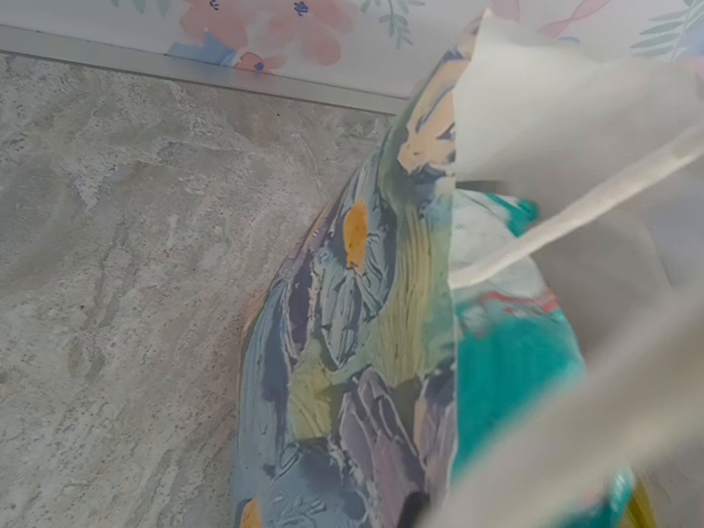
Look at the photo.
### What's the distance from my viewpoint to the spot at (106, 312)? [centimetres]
32.9

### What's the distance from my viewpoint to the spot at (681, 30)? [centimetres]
48.7

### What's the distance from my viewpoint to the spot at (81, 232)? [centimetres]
34.3

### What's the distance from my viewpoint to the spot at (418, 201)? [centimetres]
11.3

